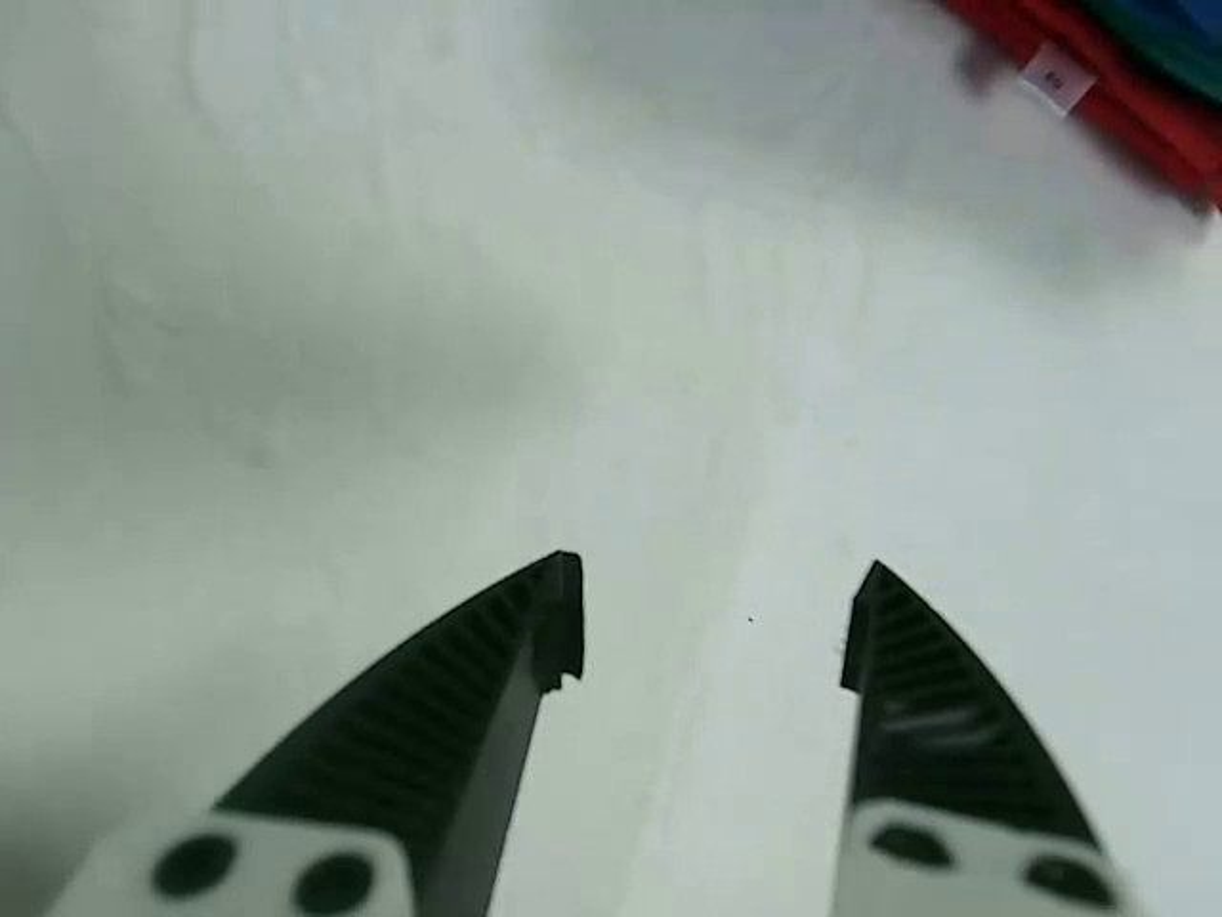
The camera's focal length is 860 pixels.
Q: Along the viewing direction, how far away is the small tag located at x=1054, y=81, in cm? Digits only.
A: 19.4
